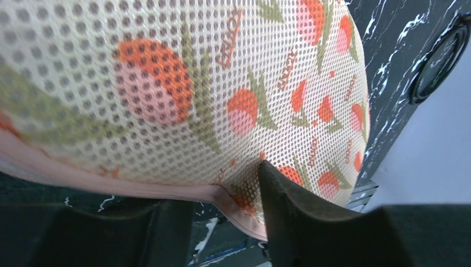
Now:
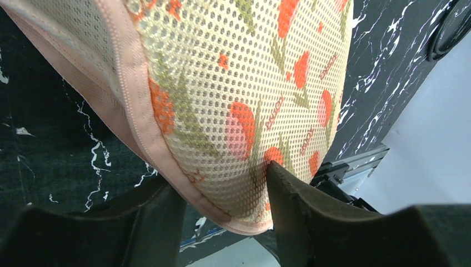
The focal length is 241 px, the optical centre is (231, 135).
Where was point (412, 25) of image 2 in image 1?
[397, 71]
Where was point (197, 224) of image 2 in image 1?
[196, 248]
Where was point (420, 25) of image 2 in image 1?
[403, 71]
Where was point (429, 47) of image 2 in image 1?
[411, 91]
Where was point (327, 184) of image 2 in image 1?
hidden
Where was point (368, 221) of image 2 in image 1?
on the gripper
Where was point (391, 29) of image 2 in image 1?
[380, 72]
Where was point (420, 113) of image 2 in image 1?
[406, 152]
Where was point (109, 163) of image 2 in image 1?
hidden
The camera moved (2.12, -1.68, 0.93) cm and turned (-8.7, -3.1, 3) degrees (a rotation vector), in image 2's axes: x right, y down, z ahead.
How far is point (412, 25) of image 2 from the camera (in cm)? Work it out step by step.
Match in image 1: (397, 71)
Lens distortion: small
Without the rotation = (397, 71) rotated by (8.7, 3.1, -3) degrees = (423, 16)
Parallax in x = 423 - 412 = 11 px
Pixels from centre = 423 - 231 = 192 px
Depth = (focal length · move right - pixels from centre · move ahead) / parallax = (241 · 2.12 - 192 · 0.93) / 11 = (510.92 - 178.56) / 11 = 332.36 / 11 = 30.2 cm
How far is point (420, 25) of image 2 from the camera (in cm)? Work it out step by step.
Match in image 1: (403, 71)
Lens distortion: small
Without the rotation = (403, 71) rotated by (8.7, 3.1, -3) degrees = (430, 16)
Parallax in x = 430 - 420 = 10 px
Pixels from centre = 430 - 231 = 199 px
Depth = (focal length · move right - pixels from centre · move ahead) / parallax = (241 · 2.12 - 199 · 0.93) / 10 = (510.92 - 185.07) / 10 = 325.85 / 10 = 32.6 cm
